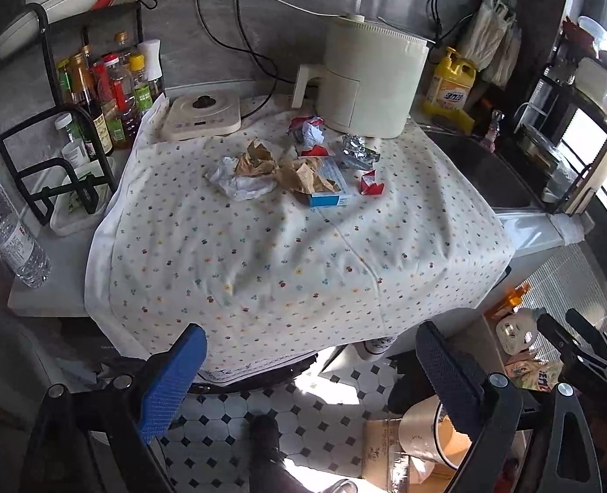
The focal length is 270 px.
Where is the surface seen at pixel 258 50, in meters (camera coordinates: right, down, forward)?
(-0.117, -0.495, 0.550)

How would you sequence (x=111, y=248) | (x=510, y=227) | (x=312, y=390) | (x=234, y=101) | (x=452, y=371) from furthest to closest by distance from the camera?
1. (x=312, y=390)
2. (x=234, y=101)
3. (x=510, y=227)
4. (x=111, y=248)
5. (x=452, y=371)

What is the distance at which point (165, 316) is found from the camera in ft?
0.973

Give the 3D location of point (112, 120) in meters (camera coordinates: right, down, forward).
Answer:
(-0.396, -0.261, 0.416)

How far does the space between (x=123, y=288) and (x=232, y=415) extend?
3.057 feet

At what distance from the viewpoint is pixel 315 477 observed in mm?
811

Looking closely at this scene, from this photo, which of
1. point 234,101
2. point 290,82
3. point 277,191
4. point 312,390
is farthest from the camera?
point 312,390

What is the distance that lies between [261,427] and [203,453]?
291 mm

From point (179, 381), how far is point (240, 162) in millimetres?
353

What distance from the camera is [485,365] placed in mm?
890

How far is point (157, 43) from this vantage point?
42.0 centimetres

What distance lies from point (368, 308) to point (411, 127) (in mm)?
484

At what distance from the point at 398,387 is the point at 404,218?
1.007 metres

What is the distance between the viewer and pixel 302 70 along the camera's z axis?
1.618 ft

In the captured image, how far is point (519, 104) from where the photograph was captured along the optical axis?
56.4cm

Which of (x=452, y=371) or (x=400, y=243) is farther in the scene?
(x=400, y=243)

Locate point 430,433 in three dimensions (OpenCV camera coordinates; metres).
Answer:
(0.268, 0.397, 0.431)

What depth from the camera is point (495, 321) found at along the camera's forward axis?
0.894 metres

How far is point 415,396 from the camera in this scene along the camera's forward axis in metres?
1.062

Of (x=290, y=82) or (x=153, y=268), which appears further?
(x=290, y=82)

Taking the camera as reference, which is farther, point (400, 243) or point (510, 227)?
point (510, 227)

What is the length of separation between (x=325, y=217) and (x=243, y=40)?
0.517m

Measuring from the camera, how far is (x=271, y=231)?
1.195 feet
